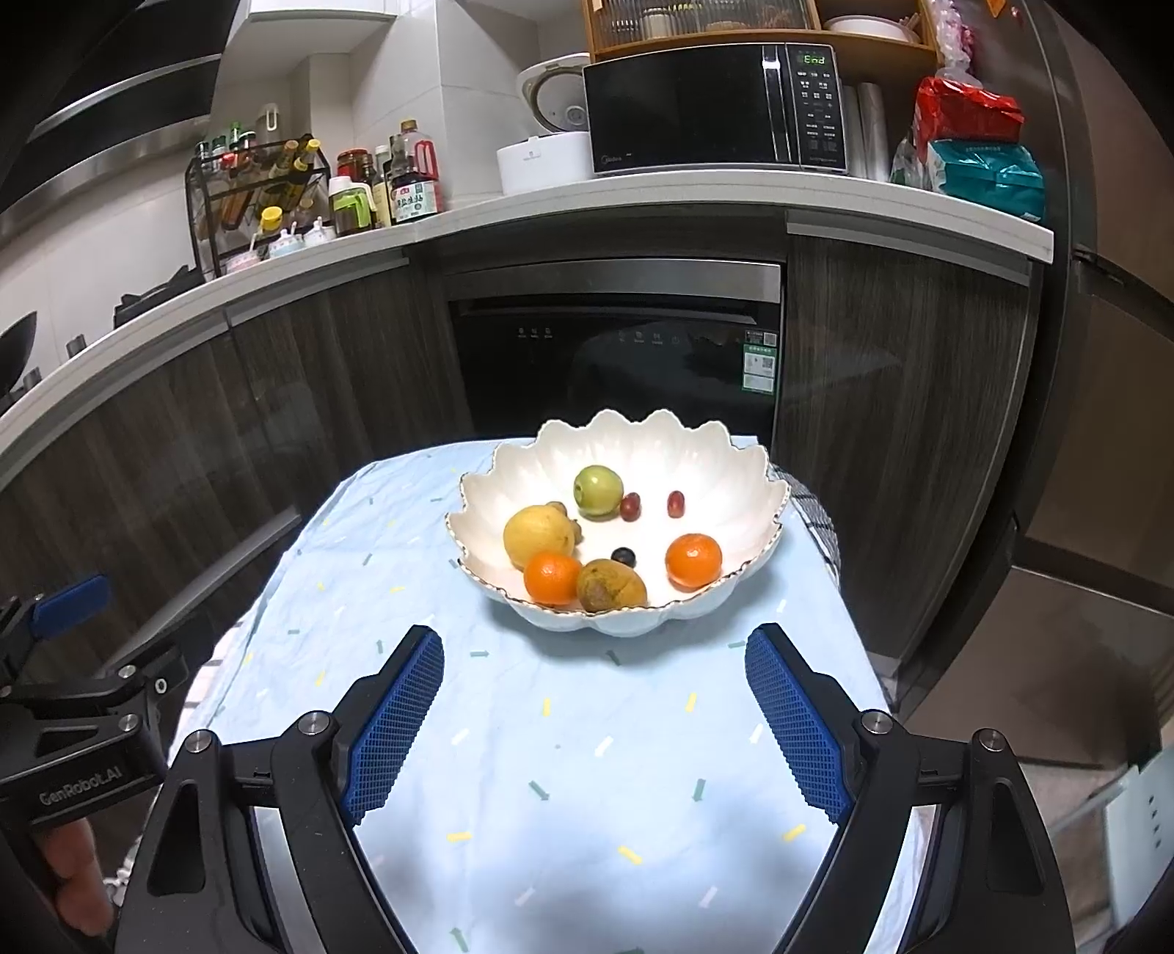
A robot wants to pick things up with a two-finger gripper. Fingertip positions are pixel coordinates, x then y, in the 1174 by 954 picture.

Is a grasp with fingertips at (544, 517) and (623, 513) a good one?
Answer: No

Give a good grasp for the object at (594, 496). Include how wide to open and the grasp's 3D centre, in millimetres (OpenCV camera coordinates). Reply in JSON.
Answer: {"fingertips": [[560, 500], [653, 499]], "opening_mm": 90, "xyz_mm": [12, -4, 433]}

